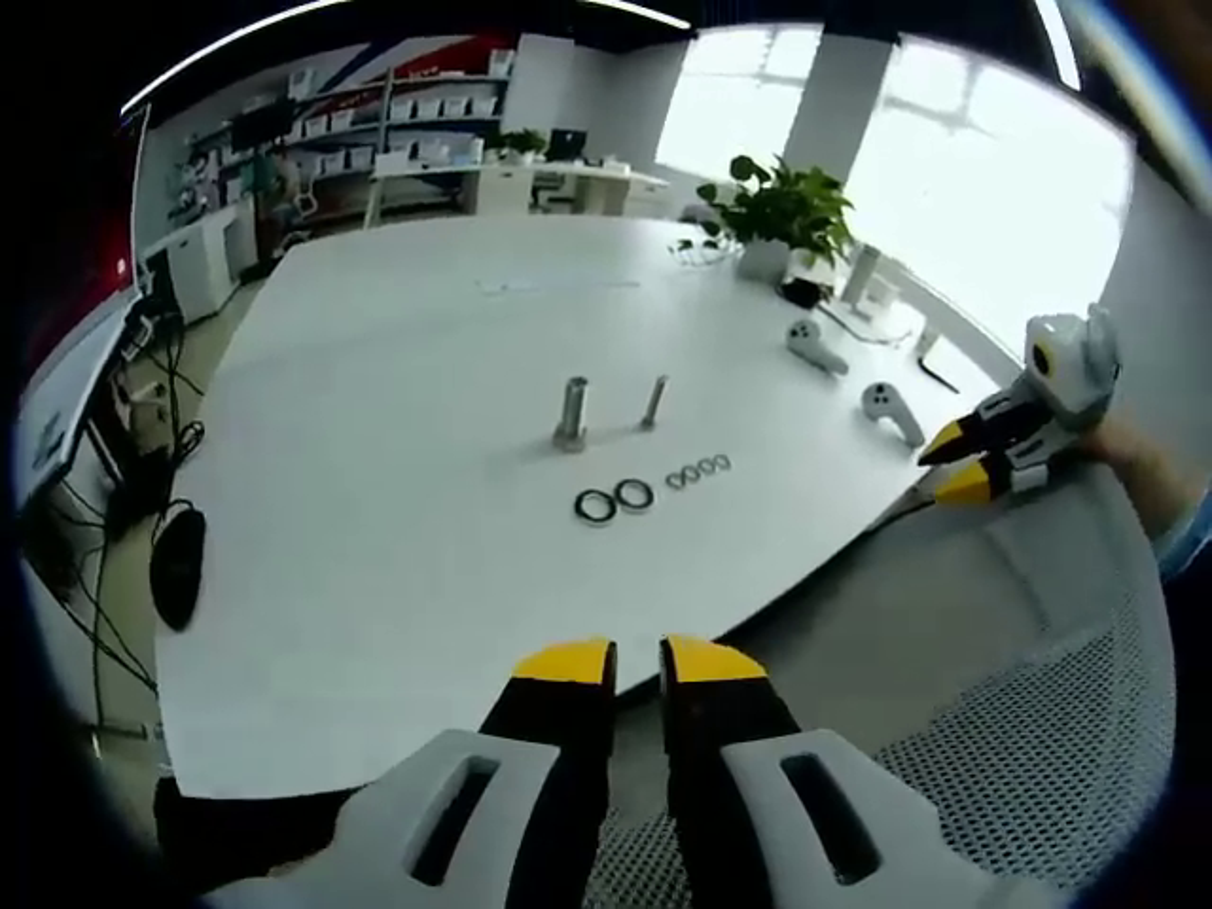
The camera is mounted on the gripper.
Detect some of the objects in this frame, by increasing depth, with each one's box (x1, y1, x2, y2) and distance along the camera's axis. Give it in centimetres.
- white desk: [157, 216, 992, 797], 32.8 cm
- large silver metal bolt: [553, 377, 589, 453], 36.1 cm
- white VR controller: [862, 383, 924, 447], 53.8 cm
- white VR controller: [786, 320, 848, 375], 62.7 cm
- green potted plant: [697, 155, 852, 294], 79.5 cm
- white desk: [364, 152, 668, 227], 241.9 cm
- green potted plant: [489, 129, 547, 165], 254.0 cm
- computer monitor: [547, 129, 587, 161], 295.4 cm

